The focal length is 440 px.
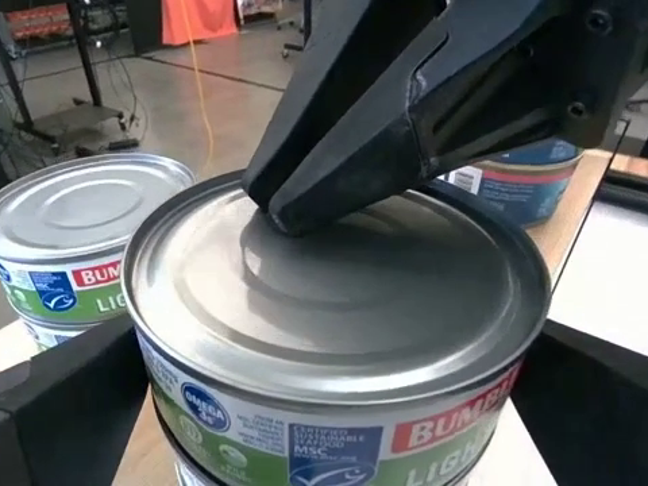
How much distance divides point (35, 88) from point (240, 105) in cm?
164.9

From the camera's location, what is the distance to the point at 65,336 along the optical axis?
0.152 m

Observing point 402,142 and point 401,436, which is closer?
point 401,436

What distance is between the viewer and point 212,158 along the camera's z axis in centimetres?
256.7

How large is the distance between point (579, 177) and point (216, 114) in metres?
3.119

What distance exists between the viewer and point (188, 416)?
0.076 metres

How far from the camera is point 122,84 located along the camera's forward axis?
3576 mm

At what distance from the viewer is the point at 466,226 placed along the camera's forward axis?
105 millimetres

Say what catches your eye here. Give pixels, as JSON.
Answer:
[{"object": "green label", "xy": [397, 470]}]

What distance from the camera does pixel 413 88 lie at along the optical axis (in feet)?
0.329

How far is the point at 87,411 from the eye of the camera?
0.235 feet

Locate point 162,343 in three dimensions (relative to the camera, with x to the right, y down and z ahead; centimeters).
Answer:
(-2.7, 1.7, 7.1)

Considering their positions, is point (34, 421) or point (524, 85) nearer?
point (34, 421)

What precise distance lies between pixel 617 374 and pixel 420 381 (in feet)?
0.105

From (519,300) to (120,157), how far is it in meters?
0.176

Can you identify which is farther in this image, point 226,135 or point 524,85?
point 226,135

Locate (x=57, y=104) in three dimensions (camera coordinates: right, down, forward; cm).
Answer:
(-191.8, -99.7, 297.8)

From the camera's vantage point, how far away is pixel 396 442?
0.072 metres
